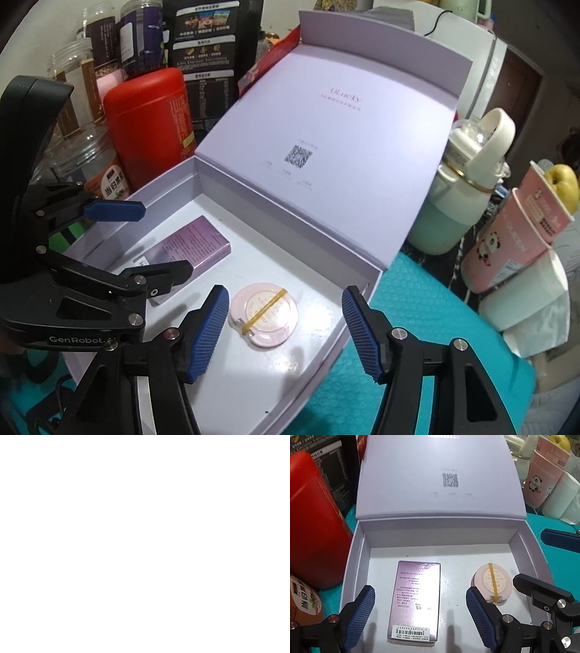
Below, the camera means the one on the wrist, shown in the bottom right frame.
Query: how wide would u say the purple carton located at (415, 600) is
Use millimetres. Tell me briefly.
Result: That'd be about 50mm.
